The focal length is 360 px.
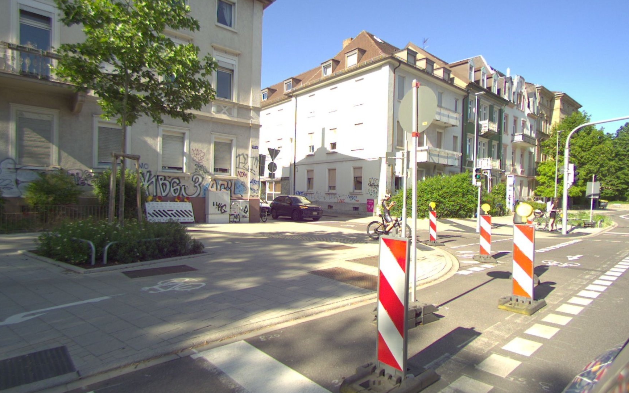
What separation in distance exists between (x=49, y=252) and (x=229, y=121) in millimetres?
11746

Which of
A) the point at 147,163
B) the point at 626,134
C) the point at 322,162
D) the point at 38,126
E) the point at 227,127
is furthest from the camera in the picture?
the point at 626,134

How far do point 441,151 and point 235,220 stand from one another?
19891 mm

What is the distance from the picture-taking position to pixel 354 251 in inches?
395

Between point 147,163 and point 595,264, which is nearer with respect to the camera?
point 595,264

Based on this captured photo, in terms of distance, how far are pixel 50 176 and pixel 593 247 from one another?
1865 centimetres

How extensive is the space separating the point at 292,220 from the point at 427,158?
13.7 metres

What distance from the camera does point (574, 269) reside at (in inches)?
326

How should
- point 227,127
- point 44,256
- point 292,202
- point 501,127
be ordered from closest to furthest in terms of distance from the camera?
point 44,256 → point 227,127 → point 292,202 → point 501,127

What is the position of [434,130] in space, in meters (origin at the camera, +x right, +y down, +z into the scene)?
(10.41, -5.50, 31.88)

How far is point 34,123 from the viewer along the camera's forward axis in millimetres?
12619

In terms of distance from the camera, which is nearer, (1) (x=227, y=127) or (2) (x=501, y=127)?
(1) (x=227, y=127)

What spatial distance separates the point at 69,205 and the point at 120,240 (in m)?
8.30

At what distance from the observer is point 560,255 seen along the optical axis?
10660 millimetres

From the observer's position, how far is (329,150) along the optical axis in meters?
32.5

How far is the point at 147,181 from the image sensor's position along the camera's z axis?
15342 millimetres

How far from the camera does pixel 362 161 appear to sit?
29.3 metres

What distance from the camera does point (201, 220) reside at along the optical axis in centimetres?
1704

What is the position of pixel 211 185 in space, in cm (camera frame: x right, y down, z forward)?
(-507, -54, 1744)

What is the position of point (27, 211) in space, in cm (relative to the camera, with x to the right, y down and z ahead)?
(-944, 47, 1141)

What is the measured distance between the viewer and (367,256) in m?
9.13

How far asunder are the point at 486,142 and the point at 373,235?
1223 inches

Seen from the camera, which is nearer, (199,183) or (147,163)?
(147,163)
